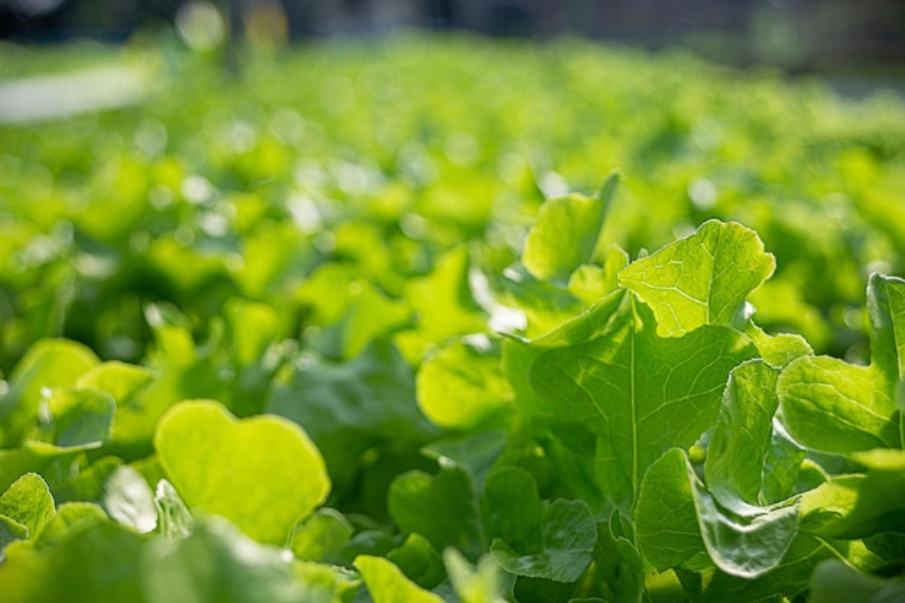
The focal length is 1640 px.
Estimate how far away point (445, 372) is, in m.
0.702
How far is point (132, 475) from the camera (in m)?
0.630
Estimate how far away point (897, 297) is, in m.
0.559
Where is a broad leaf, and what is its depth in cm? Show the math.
Location: (636, 386)
Edge pixels: (544, 401), (755, 352)
Span in the image = √((755 - 544)² + (401 - 352)²) = 217 px
Actual span ≈ 8.0 cm
Depth = focal length × actual span / span in the image = 1640 × 8.0 / 217 = 60.5 cm
